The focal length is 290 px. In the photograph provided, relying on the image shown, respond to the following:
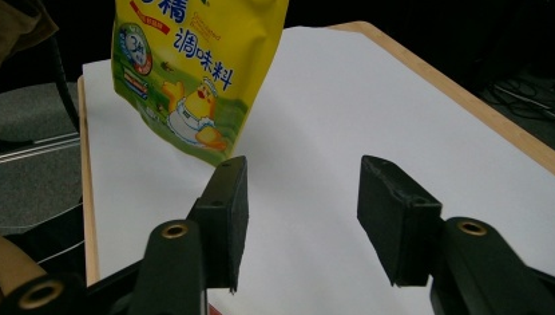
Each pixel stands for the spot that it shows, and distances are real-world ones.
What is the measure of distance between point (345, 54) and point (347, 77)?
7.4 centimetres

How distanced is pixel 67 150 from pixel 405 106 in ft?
4.444

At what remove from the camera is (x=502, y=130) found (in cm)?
43.1

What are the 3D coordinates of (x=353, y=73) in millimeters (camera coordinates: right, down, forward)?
(127, -141, 484)

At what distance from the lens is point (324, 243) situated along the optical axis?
0.929 feet

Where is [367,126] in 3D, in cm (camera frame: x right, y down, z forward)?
(12.3, -4.2, 39.7)

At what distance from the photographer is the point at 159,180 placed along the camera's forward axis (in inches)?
12.74

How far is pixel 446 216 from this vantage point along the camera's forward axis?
1.012ft

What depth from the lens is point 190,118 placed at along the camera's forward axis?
24.8 centimetres

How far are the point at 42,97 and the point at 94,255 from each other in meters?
1.640

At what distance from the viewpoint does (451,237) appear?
0.209ft

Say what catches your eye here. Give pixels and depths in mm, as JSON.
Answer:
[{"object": "pouch", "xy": [197, 71], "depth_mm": 221}]

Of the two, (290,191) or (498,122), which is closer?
(290,191)

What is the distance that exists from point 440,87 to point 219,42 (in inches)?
16.94

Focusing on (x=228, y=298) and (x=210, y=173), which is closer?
(x=228, y=298)

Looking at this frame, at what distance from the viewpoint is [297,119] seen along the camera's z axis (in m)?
0.401

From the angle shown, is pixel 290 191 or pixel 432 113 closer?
pixel 290 191

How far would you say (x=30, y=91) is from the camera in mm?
1504
